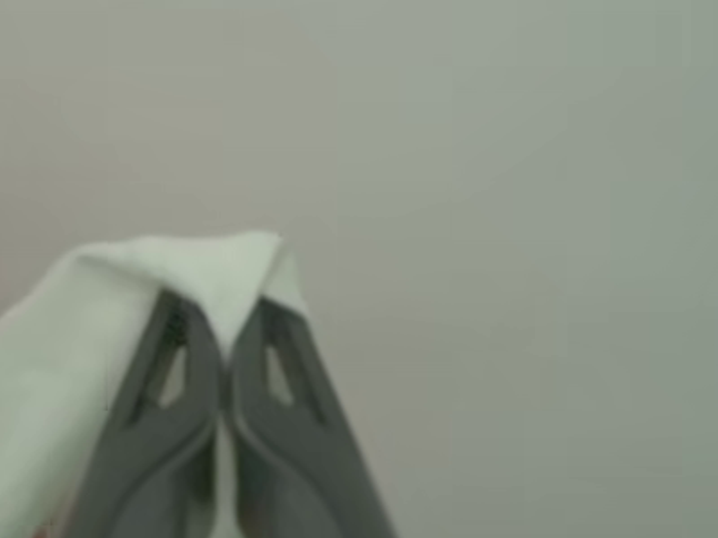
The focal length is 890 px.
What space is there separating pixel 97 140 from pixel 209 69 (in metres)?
0.06

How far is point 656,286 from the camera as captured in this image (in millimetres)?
316

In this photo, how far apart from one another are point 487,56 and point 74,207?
17.1 cm

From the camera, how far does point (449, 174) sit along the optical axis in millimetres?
311

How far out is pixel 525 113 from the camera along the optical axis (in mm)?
298

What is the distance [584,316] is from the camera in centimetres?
32.5

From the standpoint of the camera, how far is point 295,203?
327mm

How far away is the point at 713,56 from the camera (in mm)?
281

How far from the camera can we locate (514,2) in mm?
283

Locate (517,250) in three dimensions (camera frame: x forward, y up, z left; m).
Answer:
(0.319, 0.007, -0.054)

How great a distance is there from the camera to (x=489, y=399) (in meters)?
0.35

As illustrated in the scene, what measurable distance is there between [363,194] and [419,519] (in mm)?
147

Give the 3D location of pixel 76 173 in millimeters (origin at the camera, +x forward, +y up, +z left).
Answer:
(338, 39, 113)

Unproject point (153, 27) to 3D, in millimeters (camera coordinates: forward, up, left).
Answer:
(307, 87, 74)

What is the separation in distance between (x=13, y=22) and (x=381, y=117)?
144mm

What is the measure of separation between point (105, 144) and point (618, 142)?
0.603 feet

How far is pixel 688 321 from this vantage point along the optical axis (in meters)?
0.32
